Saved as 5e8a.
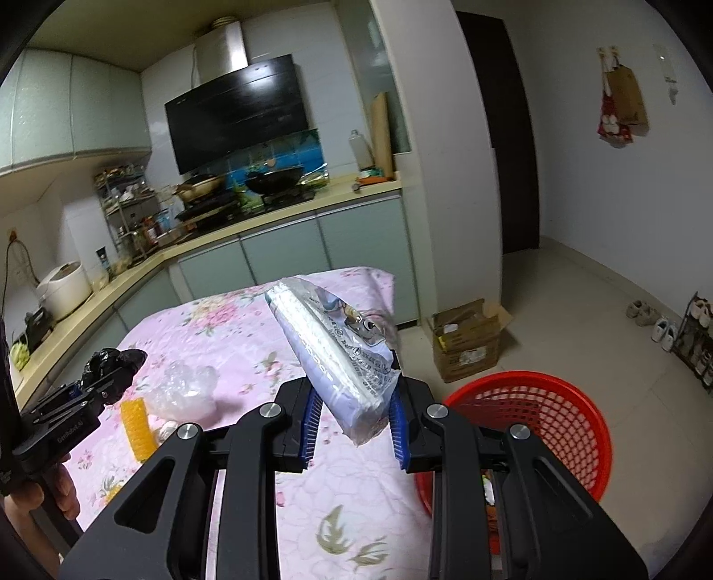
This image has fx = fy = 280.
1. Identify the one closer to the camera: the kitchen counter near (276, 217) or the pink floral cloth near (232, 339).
The pink floral cloth
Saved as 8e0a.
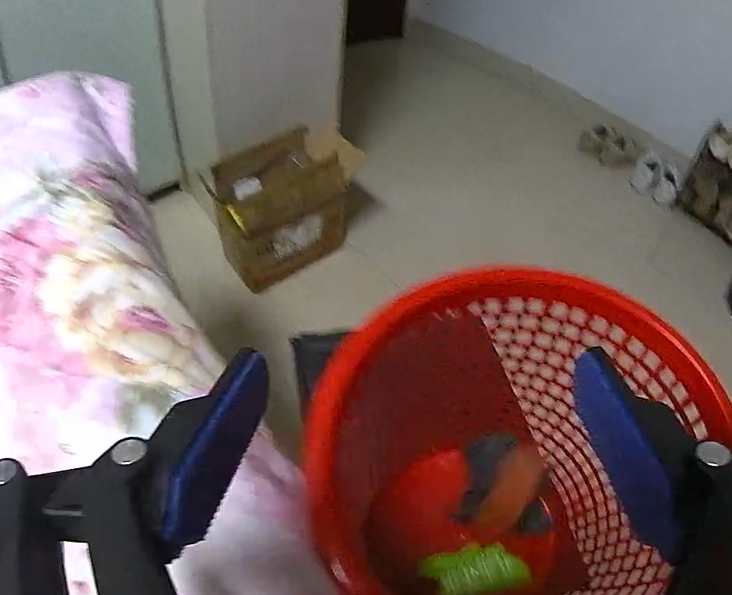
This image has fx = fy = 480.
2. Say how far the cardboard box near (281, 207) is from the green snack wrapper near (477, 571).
80.3 centimeters
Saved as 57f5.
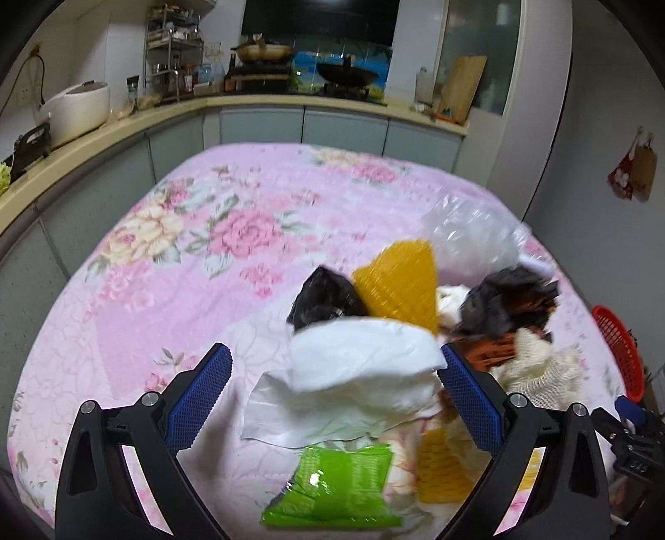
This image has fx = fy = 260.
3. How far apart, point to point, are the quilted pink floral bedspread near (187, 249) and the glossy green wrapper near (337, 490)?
23.0 centimeters
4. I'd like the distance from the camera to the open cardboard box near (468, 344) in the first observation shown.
99.5 centimeters
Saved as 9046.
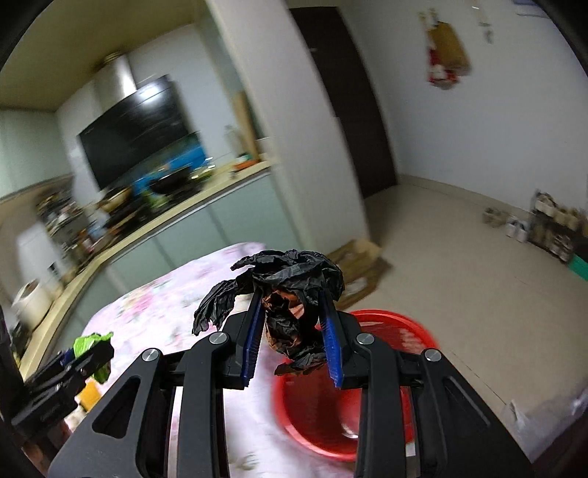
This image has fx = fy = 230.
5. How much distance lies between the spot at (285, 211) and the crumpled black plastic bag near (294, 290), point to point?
120.1 centimeters
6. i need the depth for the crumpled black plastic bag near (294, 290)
11.3 centimeters
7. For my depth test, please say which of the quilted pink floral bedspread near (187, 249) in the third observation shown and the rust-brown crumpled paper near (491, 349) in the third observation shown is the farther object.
The quilted pink floral bedspread
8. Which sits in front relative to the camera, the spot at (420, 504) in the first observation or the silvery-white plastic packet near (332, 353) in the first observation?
The silvery-white plastic packet near (332, 353) in the first observation
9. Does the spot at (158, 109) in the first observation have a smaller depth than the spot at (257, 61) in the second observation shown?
No
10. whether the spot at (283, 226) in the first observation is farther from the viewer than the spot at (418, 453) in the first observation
Yes
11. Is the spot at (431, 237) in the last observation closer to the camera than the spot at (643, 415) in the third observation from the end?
No
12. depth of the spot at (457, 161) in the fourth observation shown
139.1 centimeters
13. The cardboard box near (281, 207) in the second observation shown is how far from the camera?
94.7 centimeters
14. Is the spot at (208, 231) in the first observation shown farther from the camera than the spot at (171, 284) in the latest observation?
Yes
